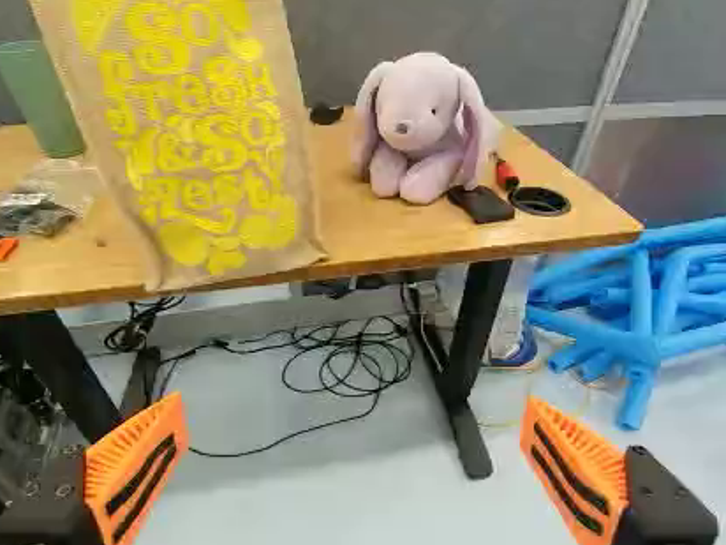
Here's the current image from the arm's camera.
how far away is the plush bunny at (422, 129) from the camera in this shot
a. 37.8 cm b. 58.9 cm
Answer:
b.
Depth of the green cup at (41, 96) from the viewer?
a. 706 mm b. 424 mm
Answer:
a.
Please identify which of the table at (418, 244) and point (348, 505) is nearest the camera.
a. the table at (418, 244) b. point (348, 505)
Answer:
a.
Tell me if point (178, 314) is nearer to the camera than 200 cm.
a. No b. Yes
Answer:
b.
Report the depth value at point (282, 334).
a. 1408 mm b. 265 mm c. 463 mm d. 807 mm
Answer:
a.
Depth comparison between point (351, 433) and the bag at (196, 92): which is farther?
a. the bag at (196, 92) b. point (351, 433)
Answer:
b.
